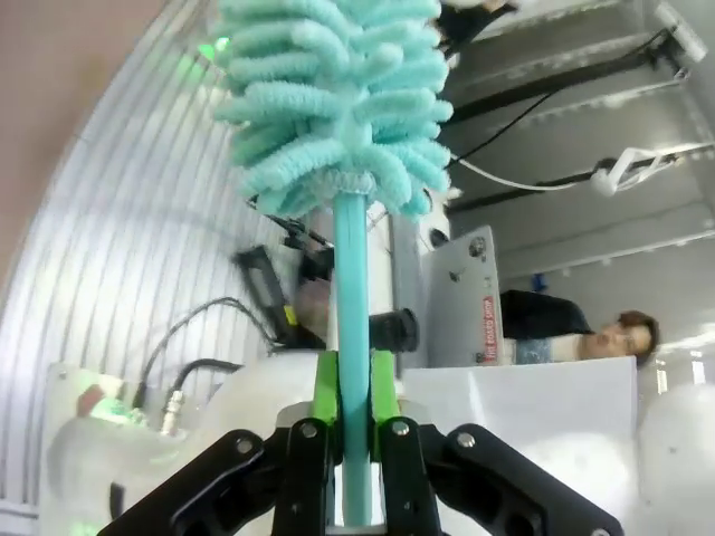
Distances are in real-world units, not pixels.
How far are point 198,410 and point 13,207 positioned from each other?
0.36m

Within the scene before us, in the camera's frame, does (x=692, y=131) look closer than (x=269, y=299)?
No

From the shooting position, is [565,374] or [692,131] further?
[692,131]

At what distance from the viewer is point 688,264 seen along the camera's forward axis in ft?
6.09

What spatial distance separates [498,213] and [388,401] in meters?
2.75

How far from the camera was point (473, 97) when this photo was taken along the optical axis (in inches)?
121.01

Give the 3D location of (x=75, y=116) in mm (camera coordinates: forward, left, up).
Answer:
(316, 286, 159)

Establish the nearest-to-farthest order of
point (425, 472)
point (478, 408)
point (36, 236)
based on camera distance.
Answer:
1. point (425, 472)
2. point (36, 236)
3. point (478, 408)

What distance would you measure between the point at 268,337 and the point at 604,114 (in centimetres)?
289.1

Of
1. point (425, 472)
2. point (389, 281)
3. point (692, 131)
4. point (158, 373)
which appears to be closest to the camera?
point (425, 472)

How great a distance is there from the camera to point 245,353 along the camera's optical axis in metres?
0.64

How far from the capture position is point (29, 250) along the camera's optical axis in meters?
0.37

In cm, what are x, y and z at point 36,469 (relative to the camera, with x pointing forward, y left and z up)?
(31.5, 36.8, -22.2)

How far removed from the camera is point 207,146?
64.9cm

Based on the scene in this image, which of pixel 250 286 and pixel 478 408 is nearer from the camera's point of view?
pixel 478 408

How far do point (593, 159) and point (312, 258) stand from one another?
2445 millimetres

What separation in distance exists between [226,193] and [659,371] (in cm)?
234.4

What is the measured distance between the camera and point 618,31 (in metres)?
2.50

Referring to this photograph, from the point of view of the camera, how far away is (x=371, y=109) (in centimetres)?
10.7

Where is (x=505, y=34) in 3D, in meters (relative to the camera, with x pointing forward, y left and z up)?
(3.116, -1.349, 2.217)

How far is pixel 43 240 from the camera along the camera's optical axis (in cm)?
38.9

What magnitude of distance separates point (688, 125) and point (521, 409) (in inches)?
111.21

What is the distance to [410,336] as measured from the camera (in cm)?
73.6
